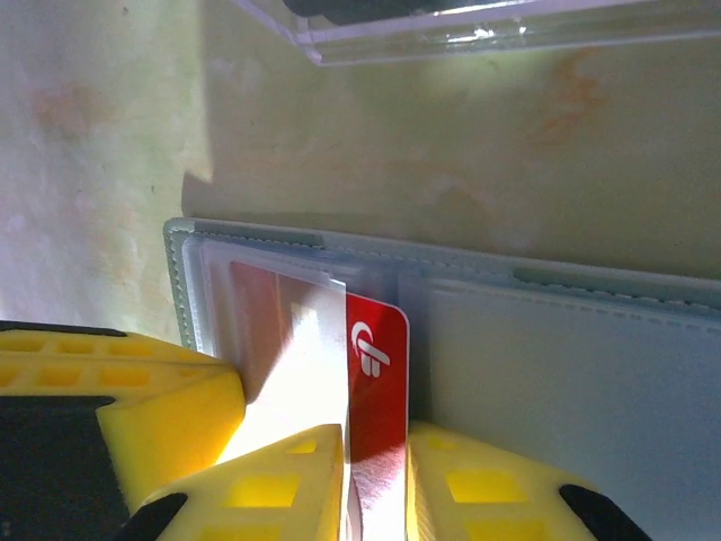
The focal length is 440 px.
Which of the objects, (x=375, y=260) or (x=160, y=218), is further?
(x=160, y=218)

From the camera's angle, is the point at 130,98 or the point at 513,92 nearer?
the point at 513,92

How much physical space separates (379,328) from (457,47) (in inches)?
1.92

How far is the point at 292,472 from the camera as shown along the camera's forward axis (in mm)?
70

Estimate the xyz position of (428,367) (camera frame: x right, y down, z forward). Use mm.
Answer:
(13, 20, 89)

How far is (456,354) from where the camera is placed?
0.277 ft

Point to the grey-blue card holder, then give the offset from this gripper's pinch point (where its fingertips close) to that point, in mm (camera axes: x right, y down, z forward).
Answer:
(563, 384), offset (33, -17, -17)

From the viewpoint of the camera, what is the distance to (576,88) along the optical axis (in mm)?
63

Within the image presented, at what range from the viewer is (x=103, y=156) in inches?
5.72

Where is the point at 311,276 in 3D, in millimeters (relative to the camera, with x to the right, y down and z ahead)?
(-11, 1, 95)

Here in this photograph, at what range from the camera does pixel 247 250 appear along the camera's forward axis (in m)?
0.11

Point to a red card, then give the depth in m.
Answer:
(377, 351), 0.081 m

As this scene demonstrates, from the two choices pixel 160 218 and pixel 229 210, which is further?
pixel 160 218

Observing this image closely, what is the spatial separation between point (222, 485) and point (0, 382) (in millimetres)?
55

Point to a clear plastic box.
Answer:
[451,27]

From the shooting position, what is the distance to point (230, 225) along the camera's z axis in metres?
0.12

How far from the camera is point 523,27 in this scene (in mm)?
62

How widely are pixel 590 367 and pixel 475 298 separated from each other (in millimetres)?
22

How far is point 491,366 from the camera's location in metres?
0.08
